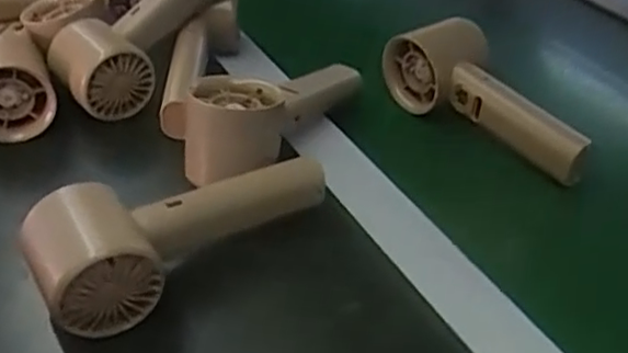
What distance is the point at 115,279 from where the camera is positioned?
1.106 ft

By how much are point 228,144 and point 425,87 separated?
14.8cm

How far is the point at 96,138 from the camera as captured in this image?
0.499 meters

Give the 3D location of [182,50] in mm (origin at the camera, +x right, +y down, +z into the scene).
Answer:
(-93, -89, 505)

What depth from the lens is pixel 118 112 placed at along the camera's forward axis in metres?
0.508

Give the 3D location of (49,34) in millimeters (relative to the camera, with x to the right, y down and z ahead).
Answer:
(-188, -101, 508)

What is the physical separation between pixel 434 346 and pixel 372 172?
14.3 cm

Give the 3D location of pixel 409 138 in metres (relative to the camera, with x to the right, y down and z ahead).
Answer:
(0.069, -0.027, 0.518)

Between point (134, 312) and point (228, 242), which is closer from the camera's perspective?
point (134, 312)

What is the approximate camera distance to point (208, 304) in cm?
36.9

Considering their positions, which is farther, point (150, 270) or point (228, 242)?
point (228, 242)

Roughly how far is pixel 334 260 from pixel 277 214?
44 mm

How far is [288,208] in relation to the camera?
407mm

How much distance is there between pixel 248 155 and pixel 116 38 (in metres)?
0.122

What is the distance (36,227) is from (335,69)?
243mm

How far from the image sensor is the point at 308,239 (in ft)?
1.303

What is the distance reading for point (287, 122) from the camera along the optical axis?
458 millimetres

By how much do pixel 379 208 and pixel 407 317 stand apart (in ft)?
0.315

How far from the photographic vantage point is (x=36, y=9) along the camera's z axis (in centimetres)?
53.6

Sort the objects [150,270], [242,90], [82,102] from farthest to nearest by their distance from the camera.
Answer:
[82,102] > [242,90] > [150,270]

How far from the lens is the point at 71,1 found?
1.733 feet

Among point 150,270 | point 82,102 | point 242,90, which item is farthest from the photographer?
point 82,102
